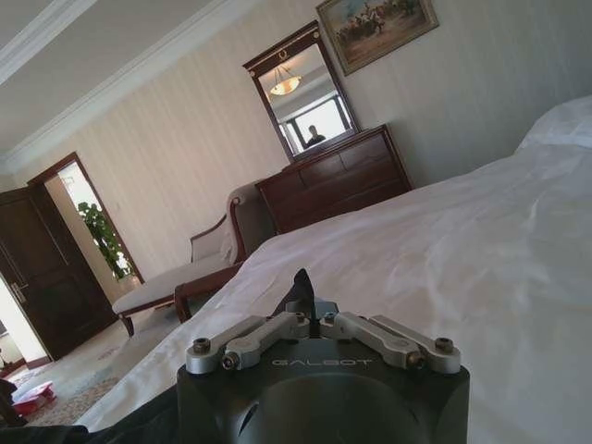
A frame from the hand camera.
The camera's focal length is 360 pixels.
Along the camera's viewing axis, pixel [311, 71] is 3.1 m out.
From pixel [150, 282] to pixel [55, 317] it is 1.4 m.
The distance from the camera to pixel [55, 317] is 4.2 m.
